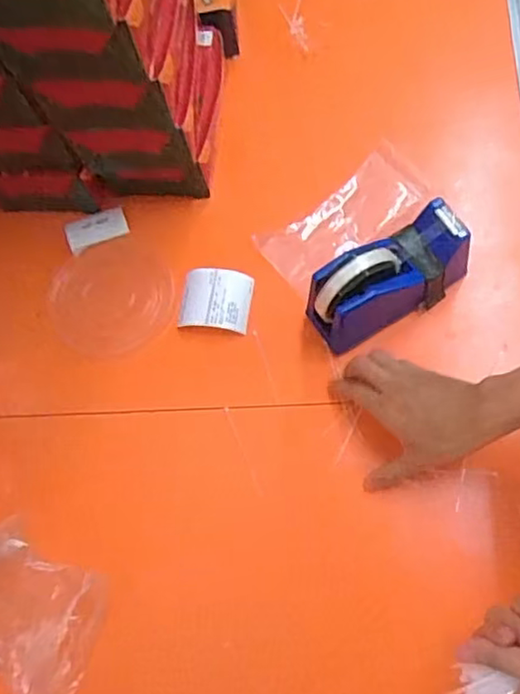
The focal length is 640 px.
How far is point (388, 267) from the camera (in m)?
0.56
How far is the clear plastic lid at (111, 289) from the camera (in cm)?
64.3
